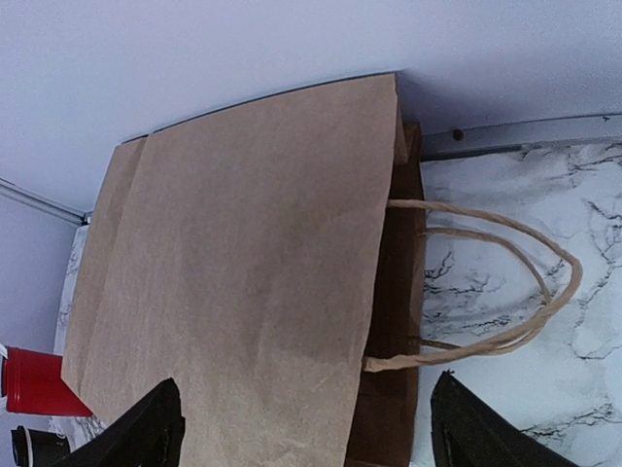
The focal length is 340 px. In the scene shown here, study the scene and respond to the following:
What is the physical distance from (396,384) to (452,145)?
182 mm

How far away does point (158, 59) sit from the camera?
213 mm

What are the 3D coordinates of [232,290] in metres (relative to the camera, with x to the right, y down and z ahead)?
(-0.036, 0.030, 0.167)

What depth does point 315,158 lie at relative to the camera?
180 mm

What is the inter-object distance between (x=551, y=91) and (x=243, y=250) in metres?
0.23

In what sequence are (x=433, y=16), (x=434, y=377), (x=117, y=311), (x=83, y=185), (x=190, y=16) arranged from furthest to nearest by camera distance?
(x=83, y=185)
(x=117, y=311)
(x=434, y=377)
(x=190, y=16)
(x=433, y=16)

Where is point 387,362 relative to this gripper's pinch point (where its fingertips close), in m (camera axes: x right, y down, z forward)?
(0.032, 0.000, 0.029)

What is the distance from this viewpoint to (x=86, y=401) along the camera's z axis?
21.3 centimetres

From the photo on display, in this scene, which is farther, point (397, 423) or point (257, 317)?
point (397, 423)

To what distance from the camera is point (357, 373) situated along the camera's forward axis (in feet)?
0.39

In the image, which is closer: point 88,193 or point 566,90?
point 566,90

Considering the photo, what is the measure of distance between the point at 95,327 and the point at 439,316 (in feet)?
0.89

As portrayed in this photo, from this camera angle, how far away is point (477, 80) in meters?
0.19

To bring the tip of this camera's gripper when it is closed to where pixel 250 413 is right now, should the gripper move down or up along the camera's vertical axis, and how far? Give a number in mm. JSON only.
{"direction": "down", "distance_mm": 30}

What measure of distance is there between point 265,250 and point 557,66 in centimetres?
21.3

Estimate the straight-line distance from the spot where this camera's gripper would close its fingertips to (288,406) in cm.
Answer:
3.9

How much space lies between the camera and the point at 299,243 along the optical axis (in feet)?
0.52

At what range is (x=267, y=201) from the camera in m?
0.18

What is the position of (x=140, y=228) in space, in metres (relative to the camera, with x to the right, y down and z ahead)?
(-0.128, -0.002, 0.243)

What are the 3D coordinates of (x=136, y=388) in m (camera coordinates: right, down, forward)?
(-0.108, 0.102, 0.182)

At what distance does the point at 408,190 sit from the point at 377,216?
0.11 m

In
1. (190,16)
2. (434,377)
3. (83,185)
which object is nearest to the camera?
(190,16)

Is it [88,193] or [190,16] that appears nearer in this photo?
[190,16]

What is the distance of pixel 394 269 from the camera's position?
0.756ft

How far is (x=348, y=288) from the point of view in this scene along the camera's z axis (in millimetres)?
136

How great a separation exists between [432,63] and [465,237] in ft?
0.39

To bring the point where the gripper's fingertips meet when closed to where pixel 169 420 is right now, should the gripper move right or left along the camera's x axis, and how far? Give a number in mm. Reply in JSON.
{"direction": "left", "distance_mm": 41}
